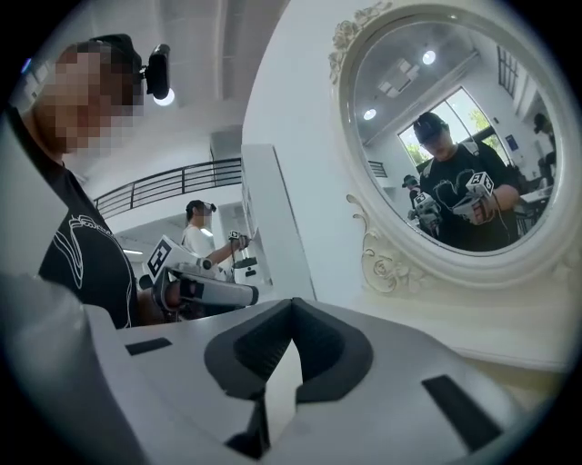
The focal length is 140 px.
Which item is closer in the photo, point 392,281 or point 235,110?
point 392,281

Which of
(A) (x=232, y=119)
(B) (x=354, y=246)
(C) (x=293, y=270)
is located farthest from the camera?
(A) (x=232, y=119)

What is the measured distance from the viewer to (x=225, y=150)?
3344 mm

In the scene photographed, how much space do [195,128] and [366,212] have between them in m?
5.125

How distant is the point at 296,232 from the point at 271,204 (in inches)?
9.93

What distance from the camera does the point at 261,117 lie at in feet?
3.925

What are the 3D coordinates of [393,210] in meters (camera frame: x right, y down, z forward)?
(0.254, -0.054, 0.295)

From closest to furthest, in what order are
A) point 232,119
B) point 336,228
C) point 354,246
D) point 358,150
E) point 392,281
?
1. point 392,281
2. point 358,150
3. point 354,246
4. point 336,228
5. point 232,119

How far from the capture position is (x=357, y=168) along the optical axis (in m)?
0.337

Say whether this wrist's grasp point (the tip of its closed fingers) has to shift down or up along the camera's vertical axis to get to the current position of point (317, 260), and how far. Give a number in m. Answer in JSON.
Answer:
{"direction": "down", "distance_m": 0.109}

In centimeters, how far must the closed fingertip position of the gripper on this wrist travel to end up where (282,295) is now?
79.3

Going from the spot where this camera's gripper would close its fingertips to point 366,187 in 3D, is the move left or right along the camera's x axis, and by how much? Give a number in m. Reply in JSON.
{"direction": "right", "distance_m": 0.205}

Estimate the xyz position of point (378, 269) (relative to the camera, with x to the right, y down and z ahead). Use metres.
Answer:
(0.235, 0.101, 0.326)

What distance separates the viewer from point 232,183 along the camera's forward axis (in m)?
3.198

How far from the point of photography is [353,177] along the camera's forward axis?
35.2 cm

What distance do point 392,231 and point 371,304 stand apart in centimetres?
21.4

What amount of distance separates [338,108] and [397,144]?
20.2 cm

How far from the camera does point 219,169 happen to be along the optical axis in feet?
10.433

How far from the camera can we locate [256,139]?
4.982ft

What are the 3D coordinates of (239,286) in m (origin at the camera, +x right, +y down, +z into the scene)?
(-0.063, 0.066, 0.155)

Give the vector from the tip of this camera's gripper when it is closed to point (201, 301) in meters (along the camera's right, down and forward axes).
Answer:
(-0.103, 0.033, 0.034)

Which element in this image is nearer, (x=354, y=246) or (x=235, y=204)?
(x=354, y=246)

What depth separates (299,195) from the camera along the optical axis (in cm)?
80.9

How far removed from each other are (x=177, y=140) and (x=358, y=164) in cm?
510.7

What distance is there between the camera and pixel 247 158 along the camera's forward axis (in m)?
0.926

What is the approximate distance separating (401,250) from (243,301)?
332 millimetres

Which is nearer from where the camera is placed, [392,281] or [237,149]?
[392,281]
